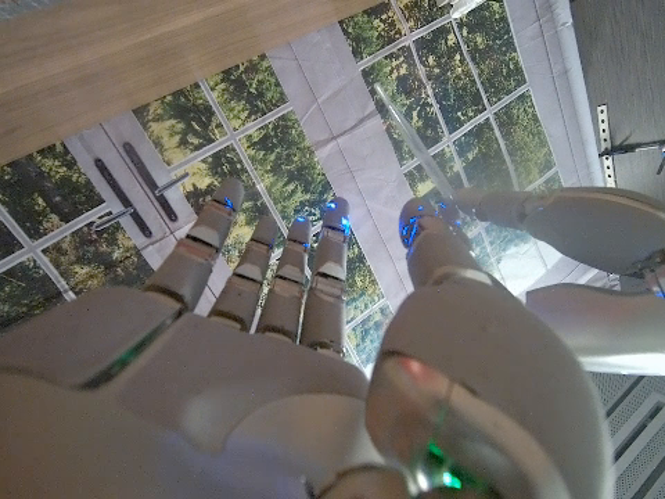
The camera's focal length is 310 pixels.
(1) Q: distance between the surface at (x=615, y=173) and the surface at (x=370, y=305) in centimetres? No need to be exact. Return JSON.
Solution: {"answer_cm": 176}
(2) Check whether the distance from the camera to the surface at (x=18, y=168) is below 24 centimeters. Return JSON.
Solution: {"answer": false}
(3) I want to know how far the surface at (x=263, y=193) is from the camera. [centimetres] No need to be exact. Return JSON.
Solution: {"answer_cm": 54}
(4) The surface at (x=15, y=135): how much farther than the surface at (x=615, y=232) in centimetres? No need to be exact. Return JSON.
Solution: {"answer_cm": 20}
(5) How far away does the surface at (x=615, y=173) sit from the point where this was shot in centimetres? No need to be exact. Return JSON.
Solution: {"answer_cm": 163}
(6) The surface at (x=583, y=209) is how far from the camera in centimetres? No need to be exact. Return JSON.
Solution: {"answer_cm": 16}
